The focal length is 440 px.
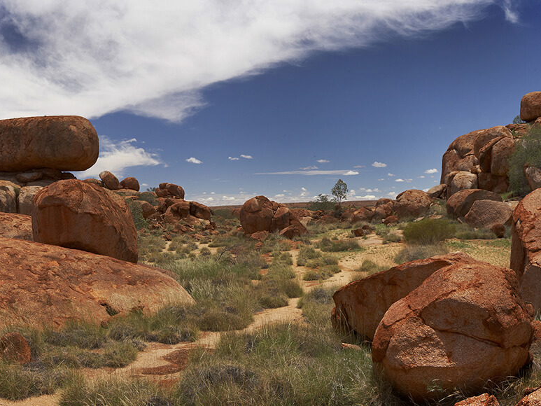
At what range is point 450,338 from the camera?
3833mm

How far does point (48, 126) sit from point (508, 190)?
1127 inches

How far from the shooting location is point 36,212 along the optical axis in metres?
8.32

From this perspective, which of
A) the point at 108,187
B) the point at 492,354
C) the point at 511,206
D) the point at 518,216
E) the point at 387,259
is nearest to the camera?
the point at 492,354

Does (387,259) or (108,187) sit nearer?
(387,259)

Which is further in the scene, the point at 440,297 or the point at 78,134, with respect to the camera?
the point at 78,134

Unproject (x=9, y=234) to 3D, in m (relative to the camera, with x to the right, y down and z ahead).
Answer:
(-6.57, 0.81, 10.59)

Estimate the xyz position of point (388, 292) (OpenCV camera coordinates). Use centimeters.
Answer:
(142, 109, 559)

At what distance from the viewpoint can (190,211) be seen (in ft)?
109

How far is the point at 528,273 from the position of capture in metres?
6.07

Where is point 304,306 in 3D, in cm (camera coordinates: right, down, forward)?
(62, 198, 858)

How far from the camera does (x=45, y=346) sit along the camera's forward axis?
5.25m

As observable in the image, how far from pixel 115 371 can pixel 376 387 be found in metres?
2.78

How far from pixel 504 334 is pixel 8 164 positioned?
17787mm

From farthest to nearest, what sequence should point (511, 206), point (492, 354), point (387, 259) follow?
1. point (511, 206)
2. point (387, 259)
3. point (492, 354)

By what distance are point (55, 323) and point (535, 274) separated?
253 inches

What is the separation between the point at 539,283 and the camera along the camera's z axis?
19.4 feet

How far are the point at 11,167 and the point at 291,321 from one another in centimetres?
1464

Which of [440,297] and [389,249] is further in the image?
[389,249]

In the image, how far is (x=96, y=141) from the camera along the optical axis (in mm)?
17144

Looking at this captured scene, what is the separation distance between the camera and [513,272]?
4344mm

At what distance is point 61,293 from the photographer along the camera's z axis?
664cm

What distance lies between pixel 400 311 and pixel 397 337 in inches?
12.2
